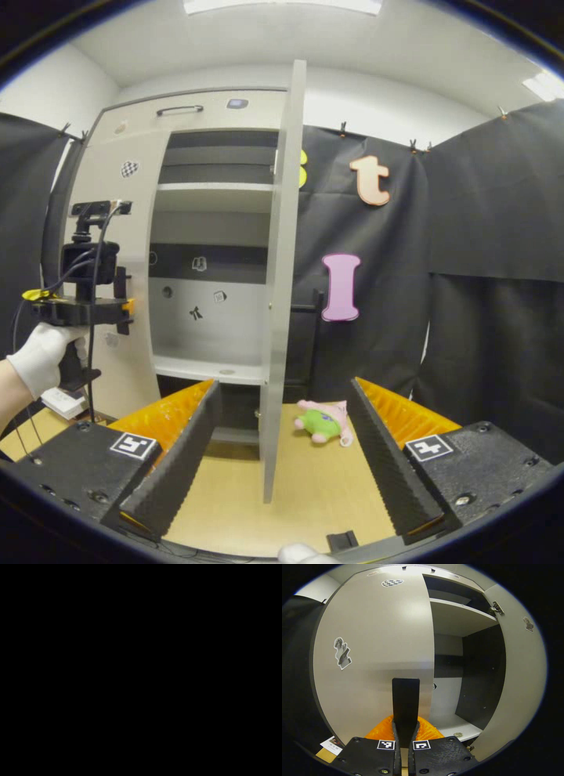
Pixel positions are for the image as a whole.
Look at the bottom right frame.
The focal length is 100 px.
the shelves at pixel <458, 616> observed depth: 23.5 centimetres.
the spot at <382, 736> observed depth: 7.0 centimetres.
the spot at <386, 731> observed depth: 8.1 centimetres.
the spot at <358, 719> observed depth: 12.8 centimetres.
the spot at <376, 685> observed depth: 13.0 centimetres.
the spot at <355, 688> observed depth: 12.4 centimetres.
